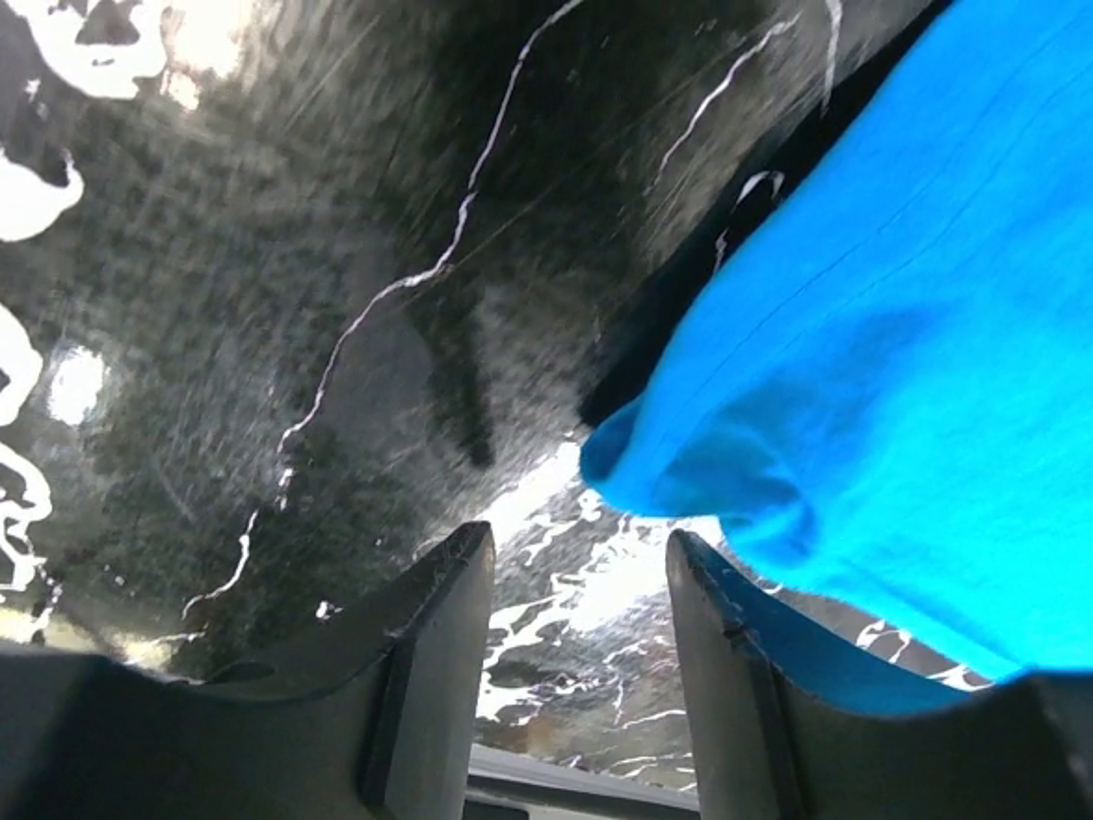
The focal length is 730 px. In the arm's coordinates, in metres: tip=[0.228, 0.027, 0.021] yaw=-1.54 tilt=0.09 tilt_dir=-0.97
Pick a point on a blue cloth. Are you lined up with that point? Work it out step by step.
Blue cloth: at (915, 398)
Going straight down, the gripper lands at: (577, 496)
Gap right in the picture ≈ 0.055 m
Gap up in the picture ≈ 0.041 m
Picture right, in the arm's axes = (cos(yaw), sin(yaw)) = (cos(-1.54), sin(-1.54)) = (0.031, -1.000)
Picture up, in the arm's axes = (-sin(yaw), cos(yaw)) = (1.000, 0.031)
Move = gap right × picture right + gap up × picture up = 0.055 × (0.031, -1.000) + 0.041 × (1.000, 0.031) = (0.043, -0.054) m
New position = tip + move = (0.228, 0.027) + (0.043, -0.054) = (0.271, -0.027) m
Distance to move = √(0.043² + (-0.054)²) = 0.069 m
Lined up (within 0.02 m)? 0.069 ≥ 0.02, so no
